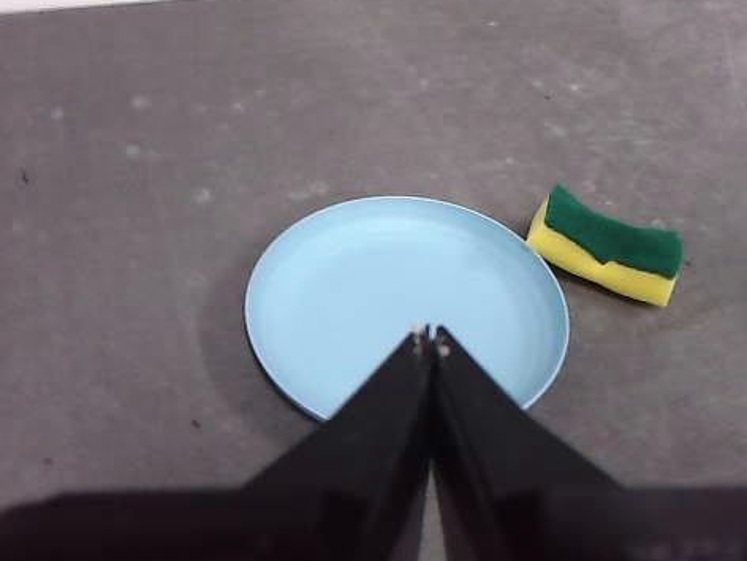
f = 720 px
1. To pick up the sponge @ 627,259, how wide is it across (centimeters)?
The true width of the sponge @ 627,259 is 4.4 centimeters.
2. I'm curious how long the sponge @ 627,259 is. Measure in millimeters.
Taking its longest dimension, the sponge @ 627,259 measures about 100 millimeters.
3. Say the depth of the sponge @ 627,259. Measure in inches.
Looking through the camera, the sponge @ 627,259 is about 18.9 inches away.
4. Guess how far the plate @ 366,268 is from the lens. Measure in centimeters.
The plate @ 366,268 appears at a camera distance of 49.2 centimeters.
